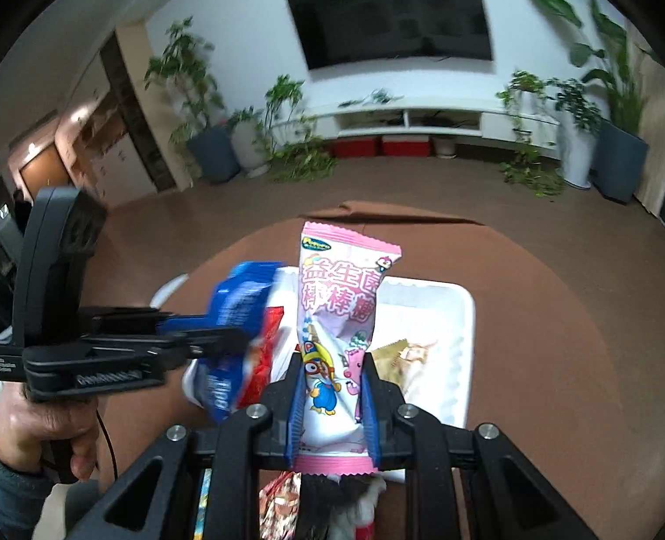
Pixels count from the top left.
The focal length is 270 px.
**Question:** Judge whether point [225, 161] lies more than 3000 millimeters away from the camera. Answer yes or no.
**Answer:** no

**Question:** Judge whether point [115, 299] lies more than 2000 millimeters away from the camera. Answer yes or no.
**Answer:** no

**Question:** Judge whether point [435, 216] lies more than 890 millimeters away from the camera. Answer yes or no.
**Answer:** no

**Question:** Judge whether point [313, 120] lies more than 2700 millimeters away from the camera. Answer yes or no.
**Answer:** no

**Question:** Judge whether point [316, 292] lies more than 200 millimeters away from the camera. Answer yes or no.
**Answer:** no

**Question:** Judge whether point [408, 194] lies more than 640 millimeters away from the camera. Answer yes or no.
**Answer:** yes

